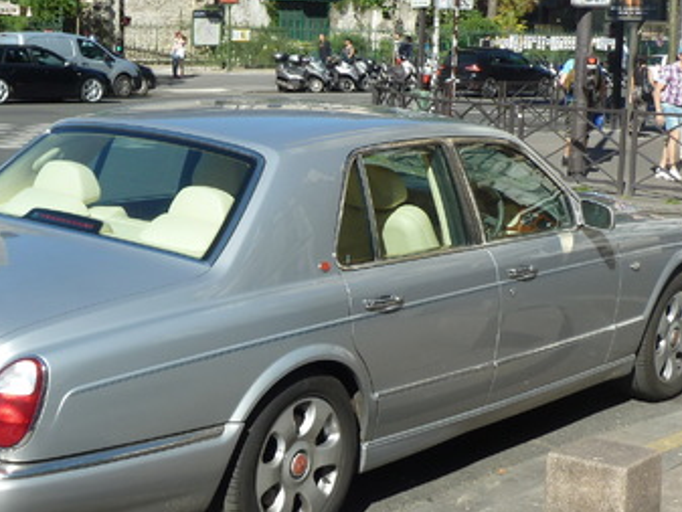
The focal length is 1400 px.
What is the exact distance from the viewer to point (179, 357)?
454 centimetres

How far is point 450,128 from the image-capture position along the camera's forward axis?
6.12m

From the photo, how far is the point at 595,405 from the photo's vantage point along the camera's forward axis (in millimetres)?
7487

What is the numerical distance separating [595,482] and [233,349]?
1.43 metres

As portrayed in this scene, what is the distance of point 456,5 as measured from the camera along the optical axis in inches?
982

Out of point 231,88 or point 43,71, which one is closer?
point 43,71

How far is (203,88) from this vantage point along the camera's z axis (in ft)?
146

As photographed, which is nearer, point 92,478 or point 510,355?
point 92,478

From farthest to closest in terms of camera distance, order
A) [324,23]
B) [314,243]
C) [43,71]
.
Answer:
[324,23]
[43,71]
[314,243]

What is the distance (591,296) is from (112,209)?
2368mm

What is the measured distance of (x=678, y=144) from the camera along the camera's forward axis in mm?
17983

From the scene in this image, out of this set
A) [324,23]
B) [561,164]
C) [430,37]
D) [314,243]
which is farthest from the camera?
[324,23]

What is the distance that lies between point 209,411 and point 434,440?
1.39 metres

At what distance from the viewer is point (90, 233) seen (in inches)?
206

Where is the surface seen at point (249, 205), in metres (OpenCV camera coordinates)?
(-0.33, -0.19, 5.10)

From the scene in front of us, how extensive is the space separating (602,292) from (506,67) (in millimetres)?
36686

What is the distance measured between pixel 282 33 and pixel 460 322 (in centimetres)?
5637

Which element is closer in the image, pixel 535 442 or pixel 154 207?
pixel 154 207

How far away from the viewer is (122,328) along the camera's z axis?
14.6 feet

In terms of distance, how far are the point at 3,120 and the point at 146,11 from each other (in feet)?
115

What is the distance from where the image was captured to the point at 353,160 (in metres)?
5.54

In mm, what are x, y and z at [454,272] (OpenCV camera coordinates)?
(455, 65, 5709)

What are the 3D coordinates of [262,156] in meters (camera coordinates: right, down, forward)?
(-0.30, -0.38, 5.31)
